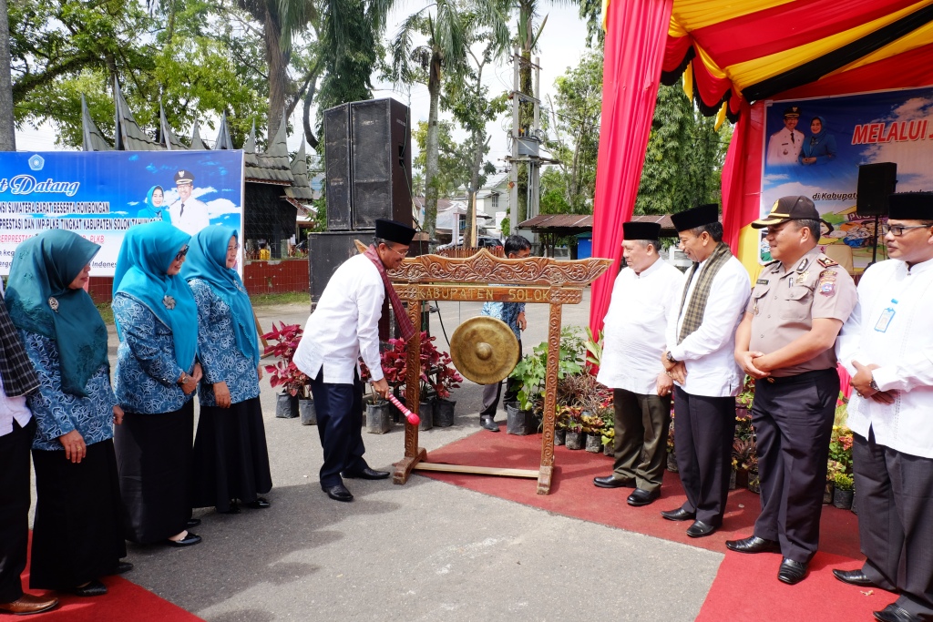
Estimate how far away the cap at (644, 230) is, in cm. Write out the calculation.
Endpoints: (622, 229), (661, 229)
Physical span ≈ 23.2 cm
Apparent span = 661 - 622 = 39 px
Focal length ≈ 620 px
Distance = focal length × physical span / apparent span = 620 × 23.2 / 39 = 368.8 cm
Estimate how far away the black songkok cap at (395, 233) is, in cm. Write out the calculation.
Endpoints: (375, 227), (414, 236)
Physical span ≈ 24.5 cm
Apparent span = √((414 - 375)² + (236 - 227)²) = 40 px
Distance = focal length × physical span / apparent span = 620 × 24.5 / 40 = 379.8 cm
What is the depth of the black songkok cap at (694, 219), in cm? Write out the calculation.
Endpoints: (673, 223), (718, 211)
Physical span ≈ 24.9 cm
Apparent span = √((718 - 673)² + (223 - 211)²) = 47 px
Distance = focal length × physical span / apparent span = 620 × 24.9 / 47 = 328.5 cm
